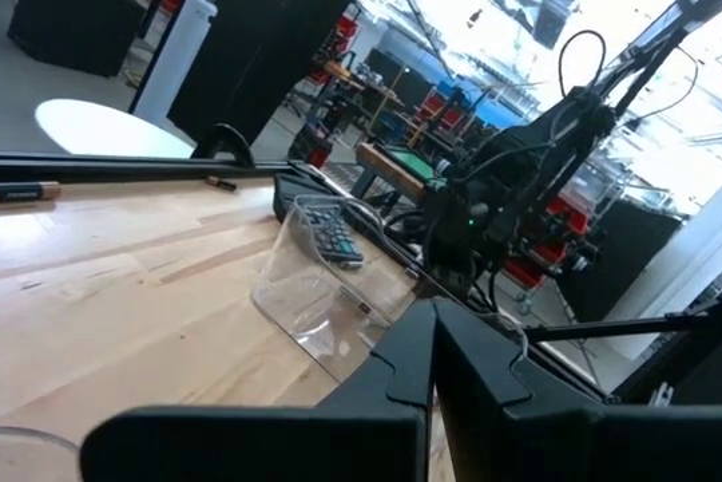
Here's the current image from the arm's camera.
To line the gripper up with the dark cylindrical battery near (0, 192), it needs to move thirty-one centimetres left.
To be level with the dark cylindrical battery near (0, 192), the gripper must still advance twenty-two centimetres.
